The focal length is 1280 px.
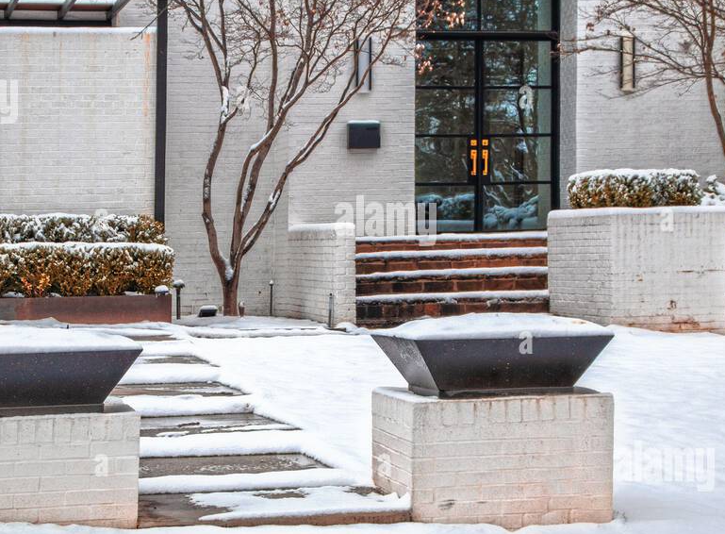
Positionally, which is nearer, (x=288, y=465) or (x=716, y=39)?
(x=288, y=465)

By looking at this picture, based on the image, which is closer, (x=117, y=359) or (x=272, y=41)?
(x=117, y=359)

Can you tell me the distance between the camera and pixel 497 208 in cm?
1566

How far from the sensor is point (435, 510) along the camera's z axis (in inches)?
201

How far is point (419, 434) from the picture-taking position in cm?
511

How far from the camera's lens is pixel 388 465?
5.40 meters

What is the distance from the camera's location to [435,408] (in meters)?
5.11

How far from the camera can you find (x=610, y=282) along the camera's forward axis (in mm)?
12155

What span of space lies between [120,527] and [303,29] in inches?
390

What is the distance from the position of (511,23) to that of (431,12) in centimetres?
164

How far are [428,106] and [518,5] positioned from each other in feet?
5.42

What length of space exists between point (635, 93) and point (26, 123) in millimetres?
6839

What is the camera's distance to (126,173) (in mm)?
13515

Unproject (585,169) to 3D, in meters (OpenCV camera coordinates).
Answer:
(2.61, -1.14, 14.88)

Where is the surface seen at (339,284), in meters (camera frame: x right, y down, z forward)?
(-0.23, 0.17, 12.80)

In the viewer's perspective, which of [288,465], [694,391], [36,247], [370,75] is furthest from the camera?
[370,75]

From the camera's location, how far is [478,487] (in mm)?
5123

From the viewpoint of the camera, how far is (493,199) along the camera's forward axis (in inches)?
616

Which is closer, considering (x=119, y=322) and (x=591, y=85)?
(x=119, y=322)

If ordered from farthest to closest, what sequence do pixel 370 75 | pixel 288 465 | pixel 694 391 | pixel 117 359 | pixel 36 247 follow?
1. pixel 370 75
2. pixel 36 247
3. pixel 694 391
4. pixel 288 465
5. pixel 117 359

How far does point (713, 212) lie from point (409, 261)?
10.6 feet

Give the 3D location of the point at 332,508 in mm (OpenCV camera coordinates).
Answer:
(-120, 962, 5086)

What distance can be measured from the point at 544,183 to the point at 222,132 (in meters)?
4.26
